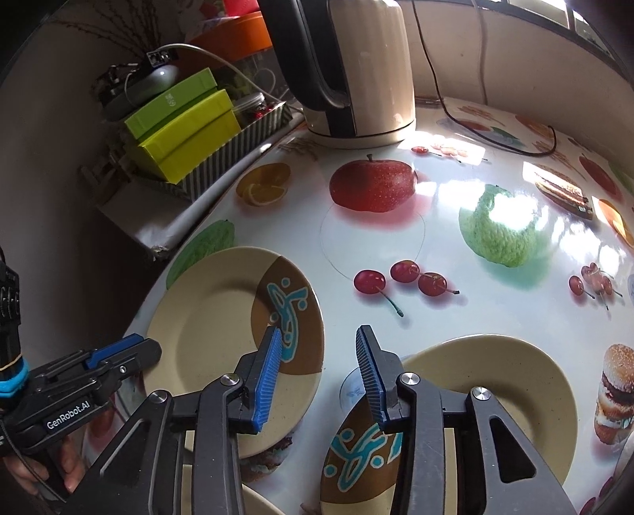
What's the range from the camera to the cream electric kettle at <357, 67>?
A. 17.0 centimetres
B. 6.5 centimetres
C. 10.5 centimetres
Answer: A
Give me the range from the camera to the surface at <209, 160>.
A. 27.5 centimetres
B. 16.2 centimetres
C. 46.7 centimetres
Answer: A
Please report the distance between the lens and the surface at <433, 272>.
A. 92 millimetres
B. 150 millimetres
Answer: B
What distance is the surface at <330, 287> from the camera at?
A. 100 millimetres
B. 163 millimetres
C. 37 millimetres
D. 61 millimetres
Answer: B
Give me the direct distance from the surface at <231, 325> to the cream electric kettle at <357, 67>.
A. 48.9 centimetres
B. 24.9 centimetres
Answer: B
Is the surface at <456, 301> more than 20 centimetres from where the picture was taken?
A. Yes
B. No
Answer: B
